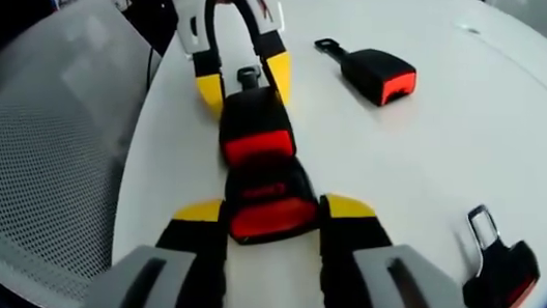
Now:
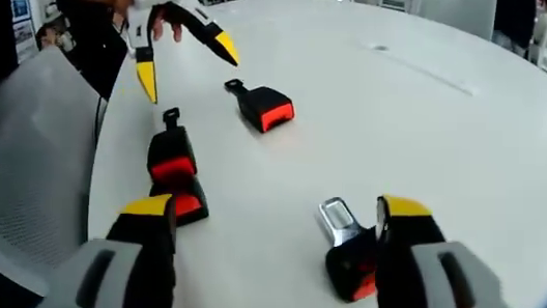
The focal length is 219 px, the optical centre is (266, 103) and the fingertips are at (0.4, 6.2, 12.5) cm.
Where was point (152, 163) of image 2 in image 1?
[226, 138]
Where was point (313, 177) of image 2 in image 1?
[448, 175]
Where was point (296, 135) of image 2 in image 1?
[418, 115]
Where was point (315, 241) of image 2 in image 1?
[454, 264]
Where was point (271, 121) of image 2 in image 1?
[390, 93]
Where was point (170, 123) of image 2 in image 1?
[248, 84]
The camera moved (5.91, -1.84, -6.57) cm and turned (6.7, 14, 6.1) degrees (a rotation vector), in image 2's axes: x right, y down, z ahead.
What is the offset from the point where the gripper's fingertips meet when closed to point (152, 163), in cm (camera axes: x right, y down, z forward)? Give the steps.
Match in image 1: (226, 138)
Lens distortion: too large to triangulate
Depth ≈ 18.8 cm
Right of the camera ≈ -11.1 cm
Down from the camera ≈ 5.9 cm
Offset = (right, down, depth) - fingertips = (-11.1, 5.9, 18.8) - (0.4, 6.2, 12.5) = (-11.5, -0.3, 6.3) cm
Is that point where the fingertips would close? no
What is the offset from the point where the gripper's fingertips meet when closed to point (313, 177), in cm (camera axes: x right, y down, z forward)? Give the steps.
Match in image 1: (448, 175)
Lens distortion: too large to triangulate
Depth ≈ 19.6 cm
Right of the camera ≈ 4.5 cm
Down from the camera ≈ 7.1 cm
Offset = (right, down, depth) - fingertips = (4.5, 7.1, 19.6) - (0.4, 6.2, 12.5) = (4.1, 0.9, 7.1) cm
Is that point where the fingertips would close? no
